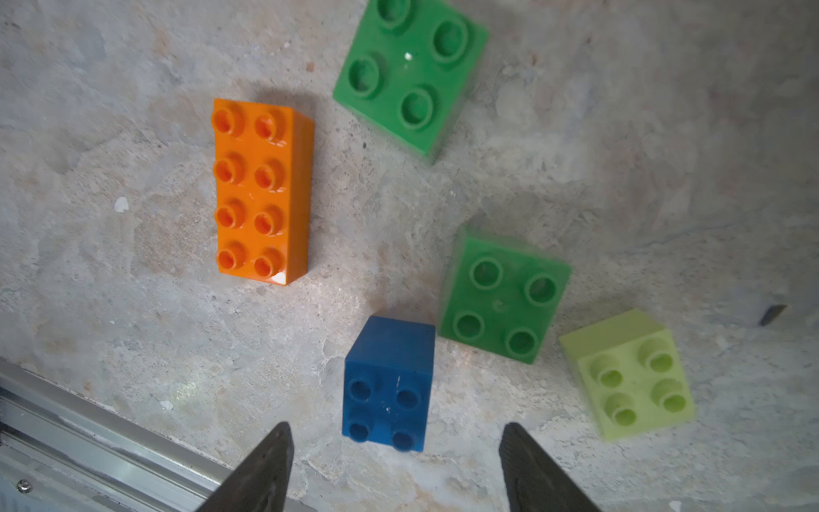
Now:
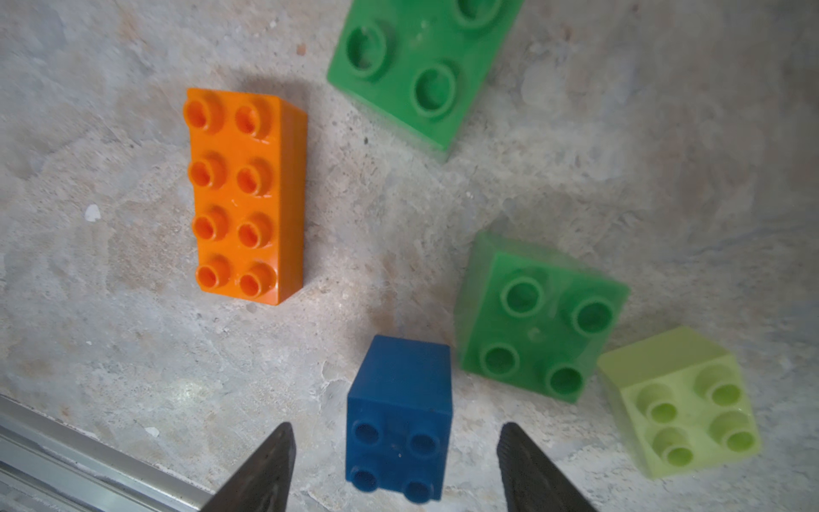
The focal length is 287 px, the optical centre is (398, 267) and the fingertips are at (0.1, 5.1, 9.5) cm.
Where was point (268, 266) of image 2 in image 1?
[278, 251]
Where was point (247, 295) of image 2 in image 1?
[260, 276]
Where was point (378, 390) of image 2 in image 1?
[371, 355]
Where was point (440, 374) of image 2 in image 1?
[425, 346]
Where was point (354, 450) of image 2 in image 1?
[349, 406]
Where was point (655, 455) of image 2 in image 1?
[606, 416]
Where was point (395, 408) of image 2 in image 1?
[384, 369]
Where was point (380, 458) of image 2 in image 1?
[371, 413]
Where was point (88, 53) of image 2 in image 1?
[124, 65]
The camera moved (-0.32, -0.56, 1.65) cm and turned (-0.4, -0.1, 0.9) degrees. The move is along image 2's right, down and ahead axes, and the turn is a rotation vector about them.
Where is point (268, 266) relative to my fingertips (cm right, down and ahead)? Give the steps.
Match in image 1: (278, 251)
Lens distortion: small, but non-square pixels can throw off triangulation
Depth by eye ≈ 9.9 cm
Right of the camera = (x - centre x) · depth / focal length = (268 - 398) · 9.9 / 287 = -4.5 cm
Down from the camera = (y - centre y) · depth / focal length = (266 - 267) · 9.9 / 287 = 0.0 cm
Offset = (right, down, depth) - fingertips = (-4.5, 0.0, 9.9) - (0.1, 5.1, 9.5) = (-4.6, -5.1, 0.4) cm
Between the fingers? no
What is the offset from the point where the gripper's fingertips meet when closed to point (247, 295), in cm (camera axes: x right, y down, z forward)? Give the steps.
Match in image 1: (260, 276)
Lens distortion: small
Without the rotation = (260, 276) rotated by (0.4, 0.1, -0.9) degrees = (261, 276)
Shift in y = 276 - 295 = -19 px
Pixels from centre = 276 - 267 = 9 px
Depth = (focal length · move down - pixels from centre · move ahead) / shift = (287 · (-0.56) - 9 · 1.65) / (-19) = (-160.72 - 14.85) / (-19) = -175.57 / (-19) = 9.2 cm
Right of the camera = (x - centre x) · depth / focal length = (247 - 398) · 9.2 / 287 = -4.8 cm
Down from the camera = (y - centre y) · depth / focal length = (295 - 267) · 9.2 / 287 = 0.9 cm
Offset = (right, down, depth) - fingertips = (-4.8, 0.9, 9.2) - (0.1, 5.1, 9.5) = (-4.9, -4.2, -0.3) cm
Between the fingers? no
